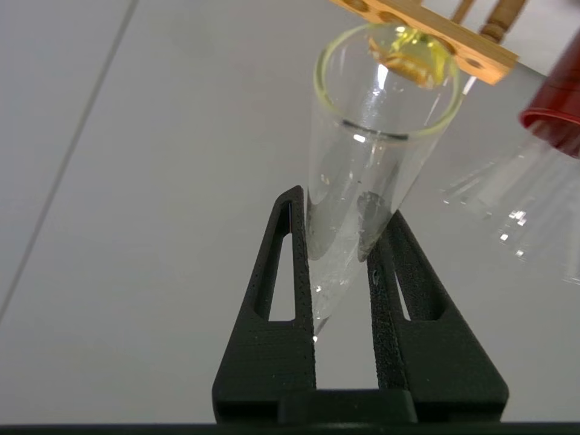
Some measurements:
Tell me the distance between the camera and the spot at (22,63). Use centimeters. 50.3cm.
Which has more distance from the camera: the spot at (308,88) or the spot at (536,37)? The spot at (308,88).
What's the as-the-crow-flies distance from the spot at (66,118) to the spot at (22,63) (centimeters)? 9.1cm.
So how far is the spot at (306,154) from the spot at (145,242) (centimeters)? 23.5cm.
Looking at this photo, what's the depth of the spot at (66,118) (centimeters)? 50.2cm.
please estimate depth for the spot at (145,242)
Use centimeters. 50.4cm.
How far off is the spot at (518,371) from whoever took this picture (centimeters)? 43.6cm.
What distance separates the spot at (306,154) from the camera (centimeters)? 45.4cm.
